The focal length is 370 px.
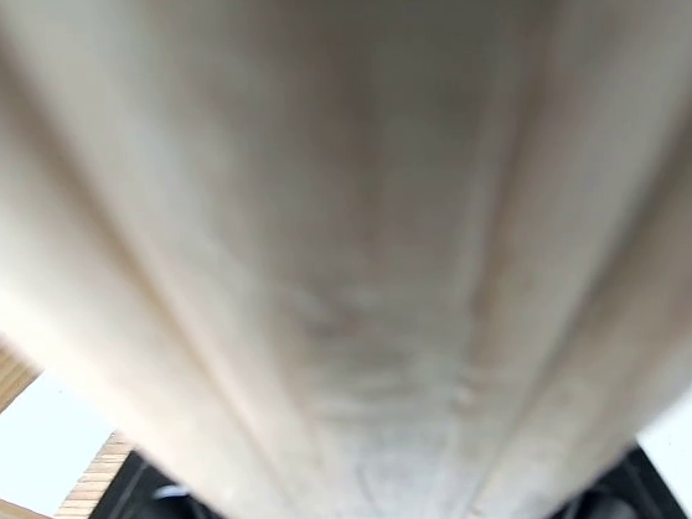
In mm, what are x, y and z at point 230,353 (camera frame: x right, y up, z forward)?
(-13, -11, 43)

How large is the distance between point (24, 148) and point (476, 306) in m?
0.046

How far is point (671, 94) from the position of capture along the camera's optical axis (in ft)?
0.107

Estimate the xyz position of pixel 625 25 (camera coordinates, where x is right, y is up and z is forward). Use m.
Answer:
(0.023, 0.019, 0.031)

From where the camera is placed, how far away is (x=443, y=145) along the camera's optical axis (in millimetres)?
33

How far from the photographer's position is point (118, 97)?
0.119ft

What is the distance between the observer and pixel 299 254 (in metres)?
0.037

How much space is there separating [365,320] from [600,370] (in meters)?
0.027

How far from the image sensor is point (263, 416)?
0.165 feet

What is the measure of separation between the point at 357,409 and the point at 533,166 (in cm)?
3.5

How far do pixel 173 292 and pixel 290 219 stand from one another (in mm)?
15

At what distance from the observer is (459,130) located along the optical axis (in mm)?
33

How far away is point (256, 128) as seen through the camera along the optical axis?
0.114 ft

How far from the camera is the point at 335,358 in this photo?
4.4 cm

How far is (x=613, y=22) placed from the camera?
0.031 m

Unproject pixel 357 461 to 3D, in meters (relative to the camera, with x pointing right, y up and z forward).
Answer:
(0.002, -0.029, 0.052)

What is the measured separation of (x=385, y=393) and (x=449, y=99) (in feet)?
0.109
